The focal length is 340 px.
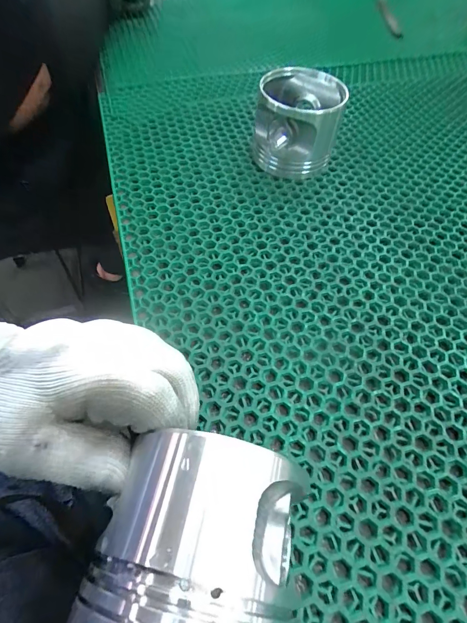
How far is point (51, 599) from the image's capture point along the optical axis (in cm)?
22.6

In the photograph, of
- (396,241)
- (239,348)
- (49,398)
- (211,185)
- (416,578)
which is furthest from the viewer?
(211,185)

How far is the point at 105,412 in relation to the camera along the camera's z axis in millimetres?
139

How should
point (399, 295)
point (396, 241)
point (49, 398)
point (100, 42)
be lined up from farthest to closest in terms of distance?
1. point (100, 42)
2. point (396, 241)
3. point (399, 295)
4. point (49, 398)

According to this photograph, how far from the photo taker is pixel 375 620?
0.521 ft

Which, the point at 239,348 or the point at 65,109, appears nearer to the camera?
the point at 239,348

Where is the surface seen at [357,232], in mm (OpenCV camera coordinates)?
(109, -70, 302)

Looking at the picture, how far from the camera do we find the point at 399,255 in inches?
11.17

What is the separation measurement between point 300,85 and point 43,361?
1.113 ft

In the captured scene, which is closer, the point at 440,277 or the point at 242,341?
the point at 242,341

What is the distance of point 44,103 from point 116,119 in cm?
11.0

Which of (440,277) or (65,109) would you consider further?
(65,109)

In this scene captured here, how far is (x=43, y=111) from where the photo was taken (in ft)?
1.43

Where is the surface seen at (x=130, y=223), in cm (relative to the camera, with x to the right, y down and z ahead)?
(-9.1, -7.8, 30.2)

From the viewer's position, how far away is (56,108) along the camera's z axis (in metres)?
0.44

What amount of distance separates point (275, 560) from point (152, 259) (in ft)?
0.71

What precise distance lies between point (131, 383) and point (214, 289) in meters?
0.14

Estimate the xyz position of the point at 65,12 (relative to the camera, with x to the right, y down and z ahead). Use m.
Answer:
(-0.226, -0.403, 0.463)

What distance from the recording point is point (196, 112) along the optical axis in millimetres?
396

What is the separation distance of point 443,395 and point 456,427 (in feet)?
0.07

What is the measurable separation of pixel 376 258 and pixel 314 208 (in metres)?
0.08

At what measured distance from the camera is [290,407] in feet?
0.70

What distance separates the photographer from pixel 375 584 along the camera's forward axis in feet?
0.55
